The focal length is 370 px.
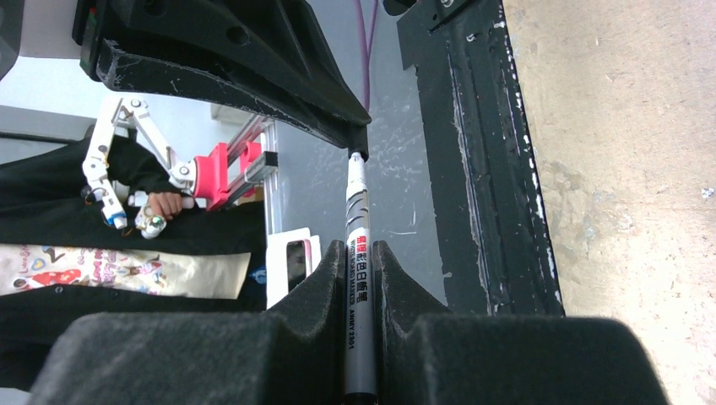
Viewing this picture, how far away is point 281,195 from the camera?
701 millimetres

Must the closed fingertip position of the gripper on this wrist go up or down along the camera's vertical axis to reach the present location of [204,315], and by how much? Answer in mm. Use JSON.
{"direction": "up", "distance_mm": 16}

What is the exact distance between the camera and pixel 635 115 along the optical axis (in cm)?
24.0

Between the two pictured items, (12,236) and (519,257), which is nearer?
(519,257)

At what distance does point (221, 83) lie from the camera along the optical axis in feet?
0.574

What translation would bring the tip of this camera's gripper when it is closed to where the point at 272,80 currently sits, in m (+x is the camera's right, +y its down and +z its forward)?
(-0.043, -0.088, 0.029)

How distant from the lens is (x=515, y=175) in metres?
0.309

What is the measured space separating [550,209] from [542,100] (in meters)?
0.088

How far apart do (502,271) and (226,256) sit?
82.8cm

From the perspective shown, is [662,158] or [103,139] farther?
[103,139]

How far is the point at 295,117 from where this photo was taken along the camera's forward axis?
19.2 centimetres

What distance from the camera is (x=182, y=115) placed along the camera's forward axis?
2383 mm

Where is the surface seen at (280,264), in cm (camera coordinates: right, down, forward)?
(-15.2, 10.3, 66.4)

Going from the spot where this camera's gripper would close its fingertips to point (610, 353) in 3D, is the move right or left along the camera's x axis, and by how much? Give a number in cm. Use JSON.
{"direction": "right", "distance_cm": 2.4}

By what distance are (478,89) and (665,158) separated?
162mm

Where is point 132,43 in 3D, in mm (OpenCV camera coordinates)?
(-97, -69, 151)

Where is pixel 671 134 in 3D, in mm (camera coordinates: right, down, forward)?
(190, -45, 224)

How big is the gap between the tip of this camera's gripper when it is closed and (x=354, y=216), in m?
0.024

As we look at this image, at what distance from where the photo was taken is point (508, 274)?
31.0 cm

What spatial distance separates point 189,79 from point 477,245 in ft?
0.869

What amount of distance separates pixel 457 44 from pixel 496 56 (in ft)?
0.167

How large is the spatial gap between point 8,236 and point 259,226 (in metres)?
0.539

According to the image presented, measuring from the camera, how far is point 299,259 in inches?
24.00

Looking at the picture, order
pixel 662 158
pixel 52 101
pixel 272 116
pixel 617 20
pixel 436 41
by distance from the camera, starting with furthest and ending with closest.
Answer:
pixel 52 101 → pixel 436 41 → pixel 617 20 → pixel 662 158 → pixel 272 116

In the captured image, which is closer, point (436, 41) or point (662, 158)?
point (662, 158)

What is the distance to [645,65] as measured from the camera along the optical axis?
9.28 inches

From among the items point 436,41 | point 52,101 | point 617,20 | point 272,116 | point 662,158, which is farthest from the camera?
point 52,101
